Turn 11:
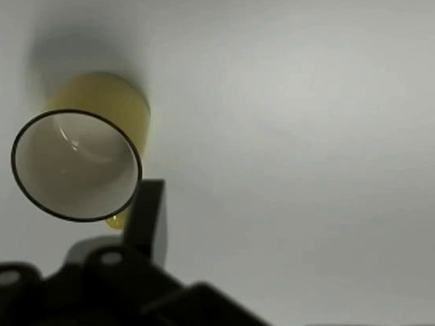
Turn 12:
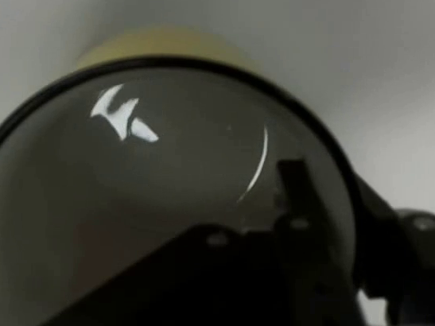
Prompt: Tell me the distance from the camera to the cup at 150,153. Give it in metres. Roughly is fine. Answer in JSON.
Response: {"estimate_m": 0.21}

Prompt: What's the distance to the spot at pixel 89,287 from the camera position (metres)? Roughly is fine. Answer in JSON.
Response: {"estimate_m": 0.18}

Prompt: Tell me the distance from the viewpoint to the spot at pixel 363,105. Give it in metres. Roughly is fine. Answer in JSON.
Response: {"estimate_m": 0.22}

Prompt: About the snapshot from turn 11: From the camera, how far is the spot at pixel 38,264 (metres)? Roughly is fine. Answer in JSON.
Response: {"estimate_m": 0.59}

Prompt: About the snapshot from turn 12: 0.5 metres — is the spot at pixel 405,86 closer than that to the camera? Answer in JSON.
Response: {"estimate": true}

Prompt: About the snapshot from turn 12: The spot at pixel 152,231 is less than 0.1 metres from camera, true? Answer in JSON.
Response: {"estimate": false}

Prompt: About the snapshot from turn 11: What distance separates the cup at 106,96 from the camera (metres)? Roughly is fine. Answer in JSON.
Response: {"estimate_m": 0.43}

